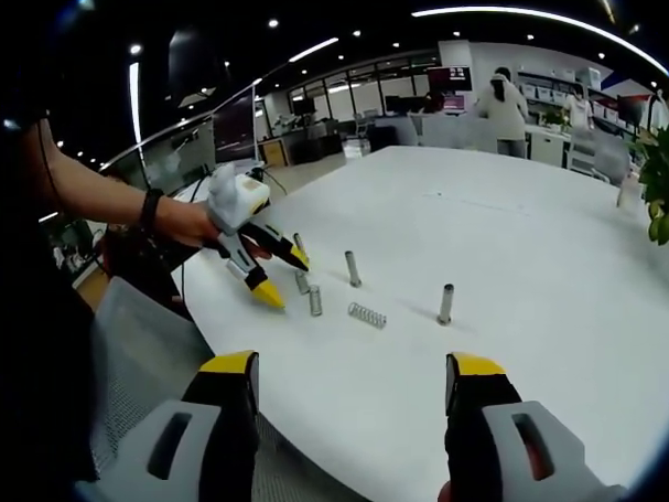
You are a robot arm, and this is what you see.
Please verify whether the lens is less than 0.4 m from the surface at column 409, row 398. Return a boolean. true
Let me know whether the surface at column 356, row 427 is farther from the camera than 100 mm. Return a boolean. true
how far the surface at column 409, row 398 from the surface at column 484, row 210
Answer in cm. around 43.1 cm
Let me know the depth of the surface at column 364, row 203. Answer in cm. around 57.8 cm
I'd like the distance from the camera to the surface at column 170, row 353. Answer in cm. around 24.7 cm
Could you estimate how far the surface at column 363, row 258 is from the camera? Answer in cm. around 39.3 cm
